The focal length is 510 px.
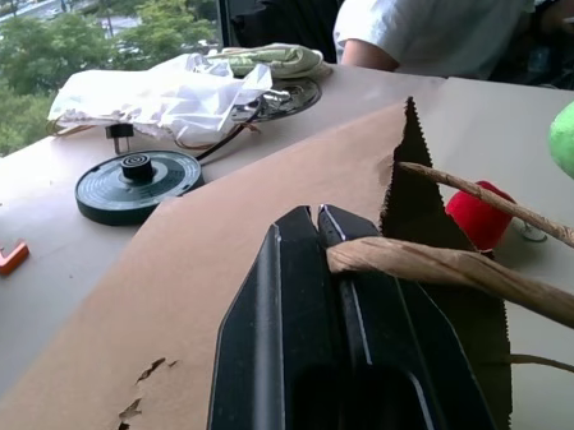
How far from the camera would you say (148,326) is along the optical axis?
5.52 inches

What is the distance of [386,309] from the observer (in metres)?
0.065

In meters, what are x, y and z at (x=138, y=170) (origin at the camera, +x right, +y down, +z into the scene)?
(-0.129, -0.039, 0.436)

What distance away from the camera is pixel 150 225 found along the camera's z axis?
0.653 feet

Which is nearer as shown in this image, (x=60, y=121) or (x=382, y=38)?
(x=60, y=121)

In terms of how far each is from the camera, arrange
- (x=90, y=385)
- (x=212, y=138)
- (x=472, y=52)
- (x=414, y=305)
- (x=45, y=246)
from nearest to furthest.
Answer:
(x=414, y=305) → (x=90, y=385) → (x=45, y=246) → (x=212, y=138) → (x=472, y=52)

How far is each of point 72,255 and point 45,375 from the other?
25.9cm

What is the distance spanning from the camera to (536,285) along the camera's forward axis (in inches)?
2.55

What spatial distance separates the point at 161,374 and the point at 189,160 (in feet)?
1.233

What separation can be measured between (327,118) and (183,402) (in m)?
0.507

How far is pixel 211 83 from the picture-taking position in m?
0.558

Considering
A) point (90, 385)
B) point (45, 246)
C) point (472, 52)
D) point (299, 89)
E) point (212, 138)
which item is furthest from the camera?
point (472, 52)

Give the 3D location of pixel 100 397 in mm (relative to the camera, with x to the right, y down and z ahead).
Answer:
(-47, 46, 125)

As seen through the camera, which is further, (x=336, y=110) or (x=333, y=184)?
(x=336, y=110)

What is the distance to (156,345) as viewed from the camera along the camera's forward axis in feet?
0.430

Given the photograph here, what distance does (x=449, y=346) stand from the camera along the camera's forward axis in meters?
0.063

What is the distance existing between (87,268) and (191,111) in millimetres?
224

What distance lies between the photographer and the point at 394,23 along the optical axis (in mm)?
795

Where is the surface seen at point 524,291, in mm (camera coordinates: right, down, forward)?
(30, 10, 65)

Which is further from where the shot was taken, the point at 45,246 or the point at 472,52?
the point at 472,52

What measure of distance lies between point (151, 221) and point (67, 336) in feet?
0.193

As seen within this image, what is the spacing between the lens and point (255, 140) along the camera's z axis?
1.768 feet

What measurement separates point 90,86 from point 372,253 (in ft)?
1.937
